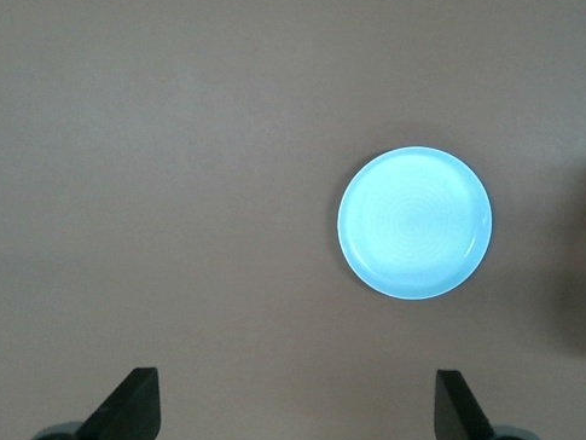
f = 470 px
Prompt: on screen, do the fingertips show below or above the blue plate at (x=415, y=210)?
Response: below

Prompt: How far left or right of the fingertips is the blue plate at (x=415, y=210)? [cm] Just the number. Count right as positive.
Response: +11.8

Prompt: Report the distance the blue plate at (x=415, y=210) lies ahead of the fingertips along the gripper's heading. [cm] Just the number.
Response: 41.4

